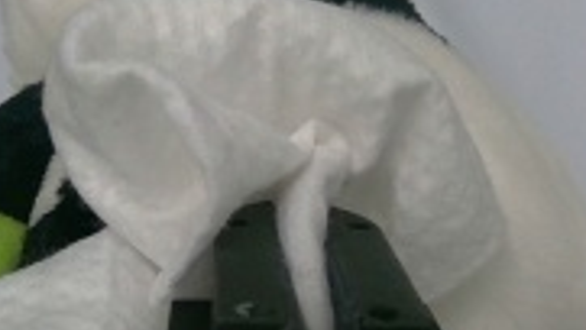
depth from camera for the white wipe at <247, 131>
(Unit: m)
Approx. 0.118 m
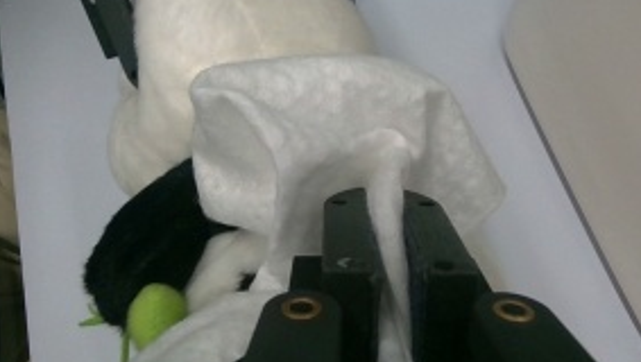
depth from camera for the white wipe at <336, 141>
(Unit: m)
Approx. 0.119 m
